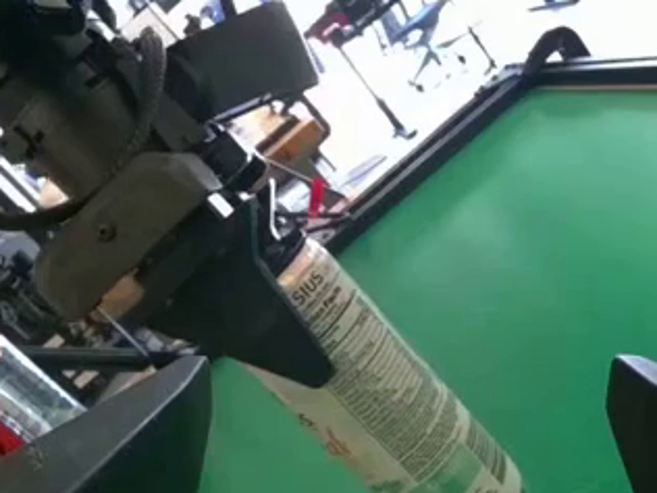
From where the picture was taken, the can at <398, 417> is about 10.7 inches away.
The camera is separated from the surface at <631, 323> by 14.1 inches.
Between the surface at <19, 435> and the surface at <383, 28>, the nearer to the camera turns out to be the surface at <19, 435>.
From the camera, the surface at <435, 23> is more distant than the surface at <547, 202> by 124.9 inches.
